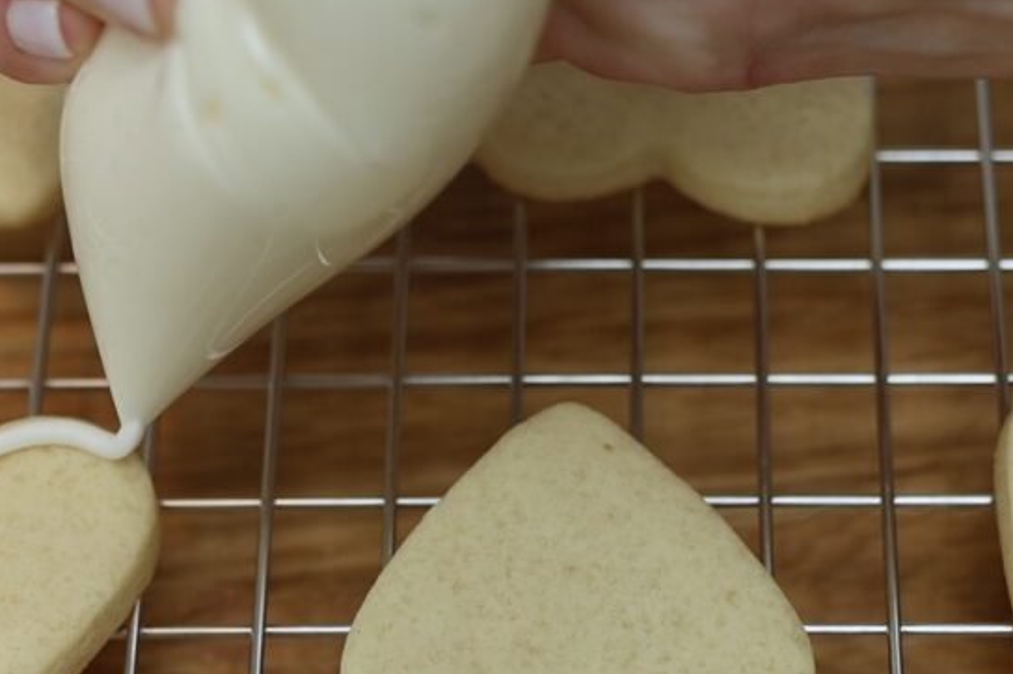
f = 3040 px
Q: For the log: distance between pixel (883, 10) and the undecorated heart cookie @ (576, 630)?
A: around 9.9 cm
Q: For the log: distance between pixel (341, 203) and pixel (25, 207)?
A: around 10.0 cm
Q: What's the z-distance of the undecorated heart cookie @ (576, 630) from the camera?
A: around 43.4 cm
